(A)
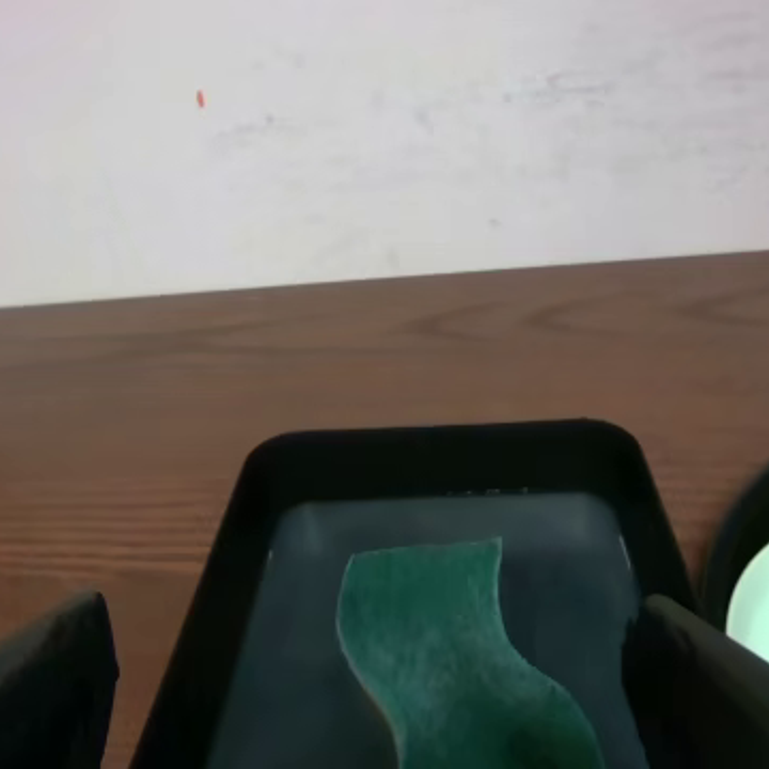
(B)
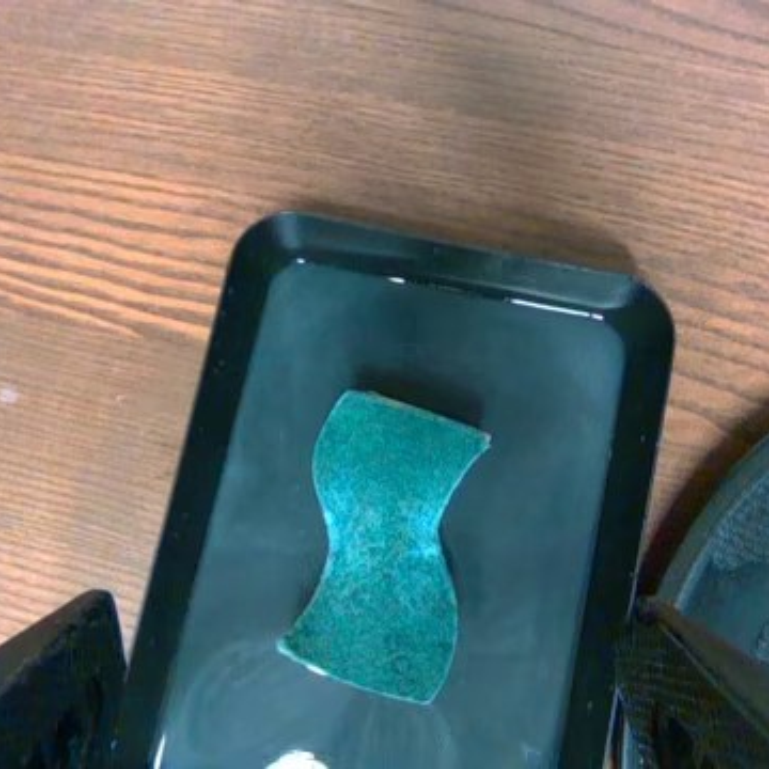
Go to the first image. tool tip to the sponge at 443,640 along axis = 115 mm
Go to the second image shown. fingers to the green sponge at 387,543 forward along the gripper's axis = 155 mm
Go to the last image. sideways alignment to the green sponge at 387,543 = 8 mm right
